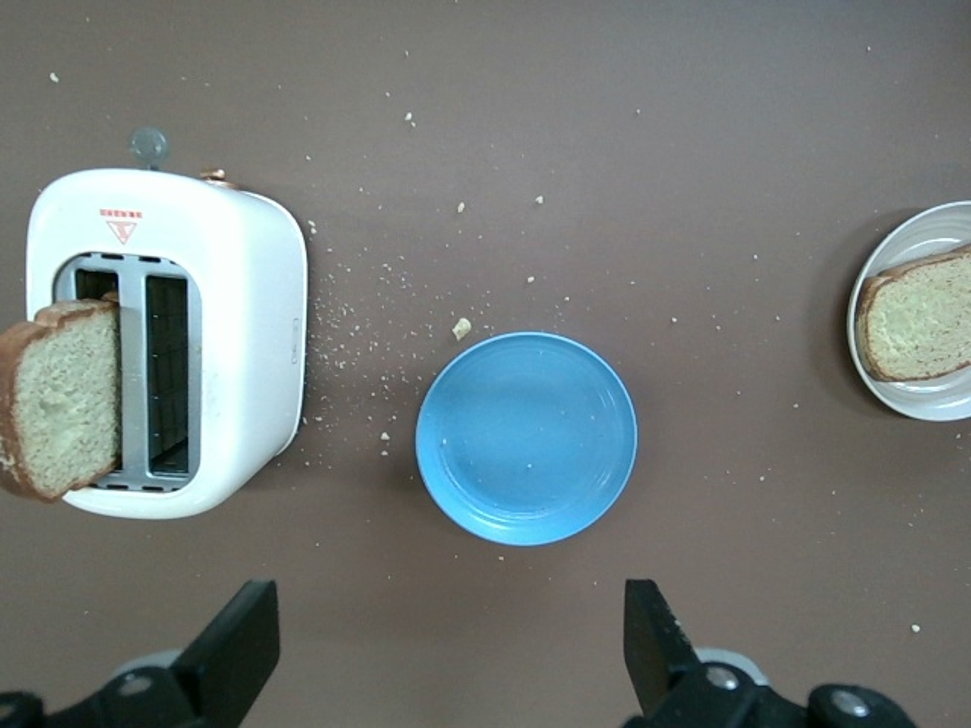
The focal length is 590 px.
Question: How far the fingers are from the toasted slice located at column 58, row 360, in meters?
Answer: 0.283 m in a straight line.

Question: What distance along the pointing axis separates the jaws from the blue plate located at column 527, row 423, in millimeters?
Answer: 376 mm.

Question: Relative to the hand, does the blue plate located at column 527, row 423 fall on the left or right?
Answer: For the blue plate located at column 527, row 423, it's right.

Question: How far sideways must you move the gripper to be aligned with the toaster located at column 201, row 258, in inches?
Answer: Estimate: 6.5 in left.

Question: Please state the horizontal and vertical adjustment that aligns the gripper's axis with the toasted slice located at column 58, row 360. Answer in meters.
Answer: It's 0.227 m left and 0.054 m up in the gripper's frame.

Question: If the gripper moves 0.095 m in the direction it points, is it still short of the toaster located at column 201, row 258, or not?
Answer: Yes.

